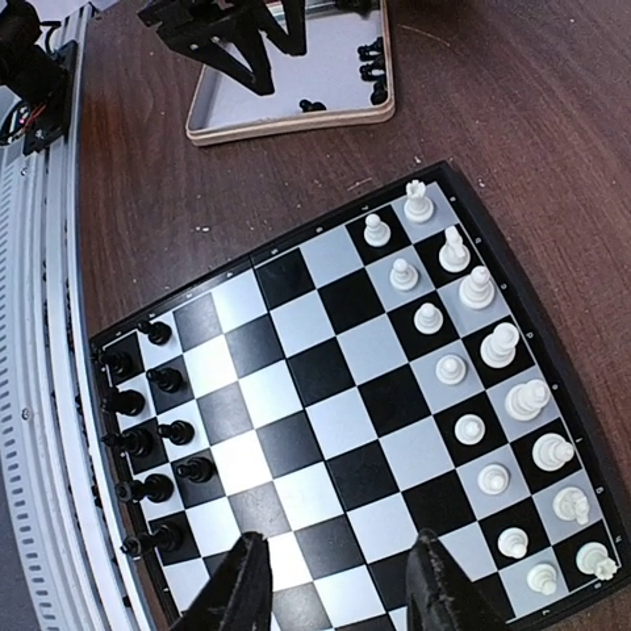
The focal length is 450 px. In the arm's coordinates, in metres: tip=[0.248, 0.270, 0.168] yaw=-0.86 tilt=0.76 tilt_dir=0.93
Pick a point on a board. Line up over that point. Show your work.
Board: pixel (316, 404)
Going straight down, the gripper lands at: (392, 497)
Error right in the image ≈ -0.041 m
Error up in the image ≈ 0.054 m
Image right, in the arm's axes = (cos(yaw), sin(yaw)) = (cos(-0.86), sin(-0.86)) = (0.652, -0.758)
Image up, in the arm's axes = (-sin(yaw), cos(yaw)) = (0.758, 0.652)
Move = error right × image right + error up × image up = -0.041 × (0.652, -0.758) + 0.054 × (0.758, 0.652) = (0.014, 0.066) m
New position = tip + move = (0.248, 0.270) + (0.014, 0.066) = (0.262, 0.336) m
Distance to move = √(0.014² + 0.066²) = 0.067 m
Lined up before the move (within 0.02 m)? 0.067 ≥ 0.02, so no
